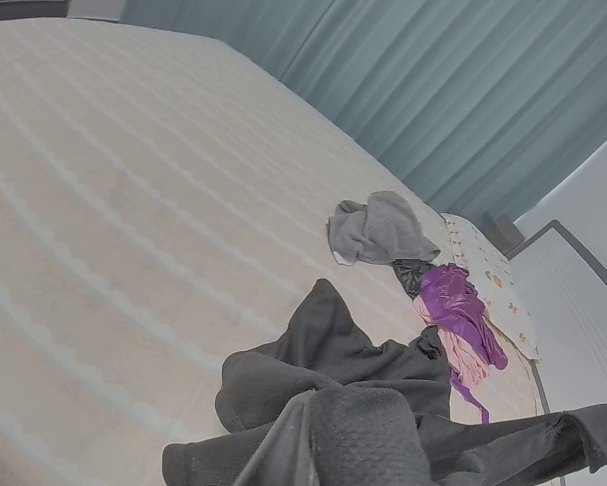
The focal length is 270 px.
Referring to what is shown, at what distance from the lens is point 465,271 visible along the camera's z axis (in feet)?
1.891

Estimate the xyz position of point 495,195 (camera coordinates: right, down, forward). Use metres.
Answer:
(1.190, -0.311, 1.444)

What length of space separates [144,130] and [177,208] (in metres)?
0.193

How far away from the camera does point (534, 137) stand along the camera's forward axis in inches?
46.70

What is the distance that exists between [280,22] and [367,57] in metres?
0.567

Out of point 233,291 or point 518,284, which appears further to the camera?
point 518,284

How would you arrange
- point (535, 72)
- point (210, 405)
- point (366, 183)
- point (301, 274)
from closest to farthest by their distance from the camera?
1. point (210, 405)
2. point (301, 274)
3. point (366, 183)
4. point (535, 72)

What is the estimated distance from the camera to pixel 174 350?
23.7cm

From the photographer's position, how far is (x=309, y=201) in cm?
57.3

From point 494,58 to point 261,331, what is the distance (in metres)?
1.702

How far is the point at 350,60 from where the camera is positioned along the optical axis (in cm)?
136.0

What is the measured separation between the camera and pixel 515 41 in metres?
0.986

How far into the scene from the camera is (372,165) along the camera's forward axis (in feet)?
3.744

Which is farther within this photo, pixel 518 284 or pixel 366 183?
pixel 518 284

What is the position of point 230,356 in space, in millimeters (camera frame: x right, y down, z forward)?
(-76, 115, 260)

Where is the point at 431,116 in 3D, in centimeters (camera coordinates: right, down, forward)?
(71.1, -72.5, 136.2)

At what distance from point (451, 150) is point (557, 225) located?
72.1 cm

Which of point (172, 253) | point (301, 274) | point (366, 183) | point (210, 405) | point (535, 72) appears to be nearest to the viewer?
point (210, 405)

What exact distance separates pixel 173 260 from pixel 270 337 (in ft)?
0.473

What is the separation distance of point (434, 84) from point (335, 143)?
31.45 inches

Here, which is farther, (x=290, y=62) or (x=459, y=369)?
(x=290, y=62)

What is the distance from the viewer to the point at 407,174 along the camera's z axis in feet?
5.134

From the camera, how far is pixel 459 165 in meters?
1.435
